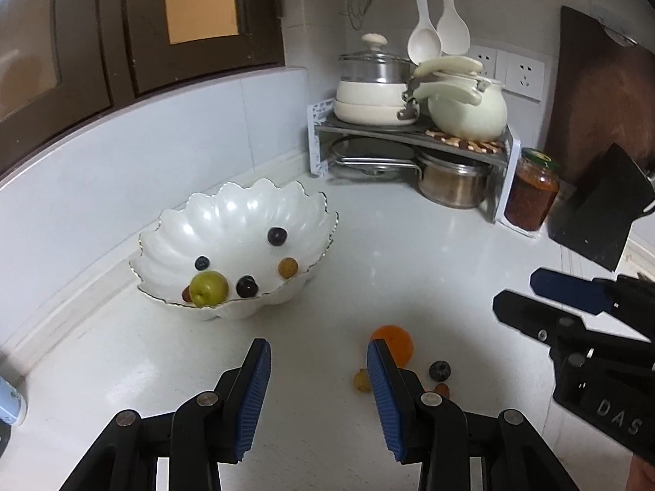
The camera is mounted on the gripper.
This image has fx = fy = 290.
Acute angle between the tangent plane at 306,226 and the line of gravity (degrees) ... 44
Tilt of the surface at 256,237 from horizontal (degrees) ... 5
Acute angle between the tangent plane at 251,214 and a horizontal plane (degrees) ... 44
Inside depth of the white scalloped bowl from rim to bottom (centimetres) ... 5.9
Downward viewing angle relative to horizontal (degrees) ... 37
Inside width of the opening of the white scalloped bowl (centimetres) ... 26.2
